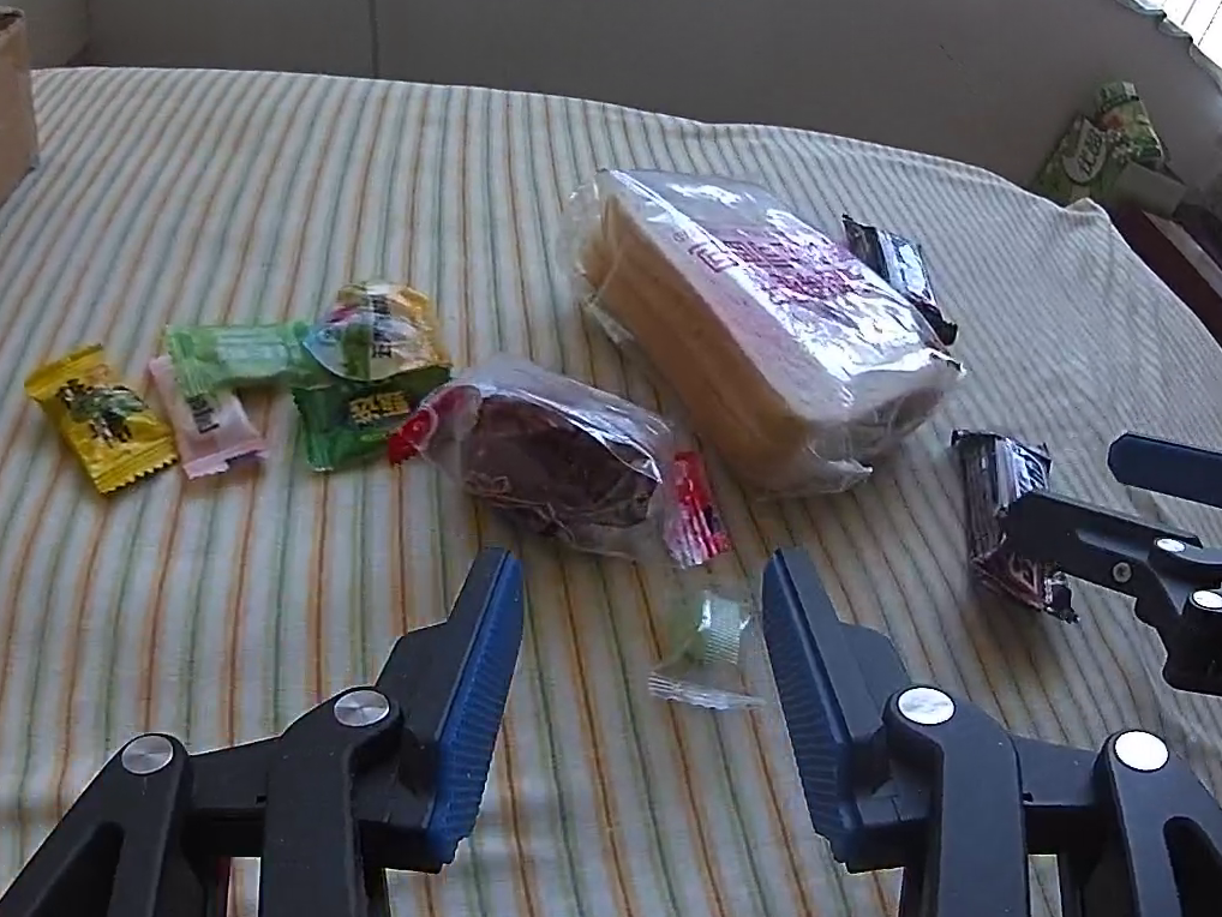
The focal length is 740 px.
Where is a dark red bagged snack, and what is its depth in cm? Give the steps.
Position in the image: (557, 457)
Edge pixels: (424, 404), (715, 519)
Size in pixels = sqrt((715 - 424)^2 + (519 - 404)^2) = 313 px
True size ≈ 6.7 cm
Depth = focal length * true size / size in pixels = 740 * 6.7 / 313 = 15.8 cm
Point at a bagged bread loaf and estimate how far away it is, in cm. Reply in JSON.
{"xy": [755, 325], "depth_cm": 18.8}
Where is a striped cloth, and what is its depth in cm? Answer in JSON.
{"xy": [299, 181], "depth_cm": 24.2}
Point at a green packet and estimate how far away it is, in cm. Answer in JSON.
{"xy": [1103, 139], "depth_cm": 78.2}
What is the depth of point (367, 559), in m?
0.15
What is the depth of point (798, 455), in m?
0.18
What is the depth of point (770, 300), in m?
0.19
